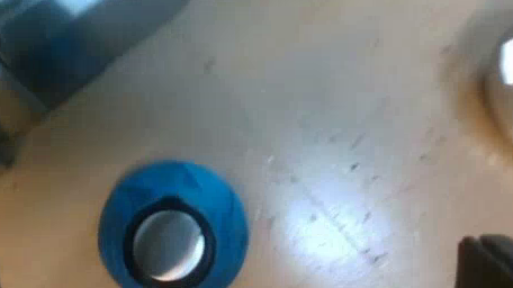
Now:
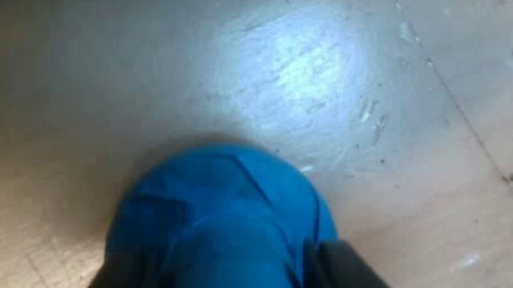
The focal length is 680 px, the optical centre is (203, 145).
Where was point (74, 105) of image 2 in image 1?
[70, 228]
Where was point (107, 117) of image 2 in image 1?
[91, 234]
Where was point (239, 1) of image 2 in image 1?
[166, 154]
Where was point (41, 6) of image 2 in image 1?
[47, 170]
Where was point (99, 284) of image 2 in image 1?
on the gripper
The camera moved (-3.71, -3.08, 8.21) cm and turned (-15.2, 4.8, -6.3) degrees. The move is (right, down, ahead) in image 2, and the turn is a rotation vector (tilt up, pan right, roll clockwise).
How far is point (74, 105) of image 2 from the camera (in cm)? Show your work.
In image 1: (70, 228)
Lens distortion: small
With the camera's turn undone = (70, 228) rotated by (15.2, -4.8, 6.3) degrees = (10, 28)
Parallax in y = 28 - 105 = -77 px
Pixels from centre = 28 - 145 = -117 px
Depth = (focal length × move down - pixels from centre × move ahead) / parallax = (680 × (-3.08) - (-117) × 8.21) / (-77) = (-2094.4 - (-960.57)) / (-77) = -1133.83 / (-77) = 14.7 cm
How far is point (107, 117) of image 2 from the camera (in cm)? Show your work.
In image 1: (91, 234)
Lens distortion: small
With the camera's turn undone = (91, 234) rotated by (15.2, -4.8, 6.3) degrees = (32, 36)
Parallax in y = 36 - 117 = -81 px
Pixels from centre = 36 - 145 = -109 px
Depth = (focal length × move down - pixels from centre × move ahead) / parallax = (680 × (-3.08) - (-109) × 8.21) / (-81) = (-2094.4 - (-894.89)) / (-81) = -1199.51 / (-81) = 14.8 cm
